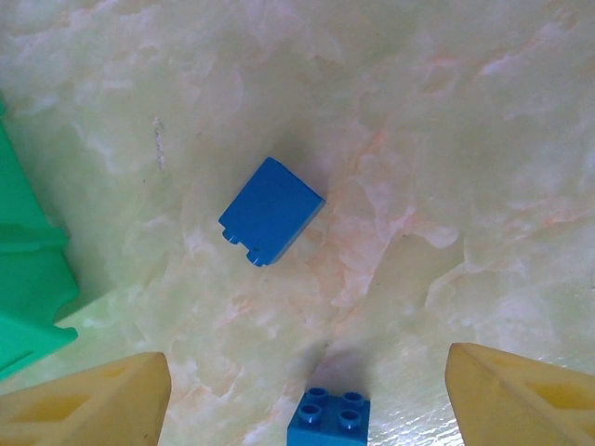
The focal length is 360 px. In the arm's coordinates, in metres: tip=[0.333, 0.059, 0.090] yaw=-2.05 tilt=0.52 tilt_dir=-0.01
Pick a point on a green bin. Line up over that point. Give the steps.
Green bin: pixel (28, 270)
Going straight down, the gripper lands at: (348, 305)
Error right in the image ≈ -0.151 m
Error up in the image ≈ 0.019 m
Image right, in the arm's axes = (cos(yaw), sin(yaw)) = (cos(-2.05), sin(-2.05)) = (-0.461, -0.887)
Image up, in the arm's axes = (-sin(yaw), cos(yaw)) = (0.887, -0.461)
Move = error right × image right + error up × image up = -0.151 × (-0.461, -0.887) + 0.019 × (0.887, -0.461) = (0.086, 0.125) m
Target = tip + move = (0.333, 0.059) + (0.086, 0.125) = (0.419, 0.184) m
Length of the move = √(0.086² + 0.125²) = 0.152 m
Lined up before moving (within 0.02 m)? 0.152 ≥ 0.02, so no
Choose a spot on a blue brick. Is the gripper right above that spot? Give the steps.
Blue brick: pixel (271, 212)
Going straight down, the gripper lands at: (348, 305)
Error right in the image ≈ -0.031 m
Error up in the image ≈ 0.044 m
Image right, in the arm's axes = (cos(yaw), sin(yaw)) = (cos(-2.05), sin(-2.05)) = (-0.461, -0.887)
Image up, in the arm's axes = (-sin(yaw), cos(yaw)) = (0.887, -0.461)
Move = error right × image right + error up × image up = -0.031 × (-0.461, -0.887) + 0.044 × (0.887, -0.461) = (0.053, 0.007) m
Target = tip + move = (0.333, 0.059) + (0.053, 0.007) = (0.386, 0.066) m
Length of the move = √(0.053² + 0.007²) = 0.053 m
Lined up (within 0.02 m)? 0.053 ≥ 0.02, so no
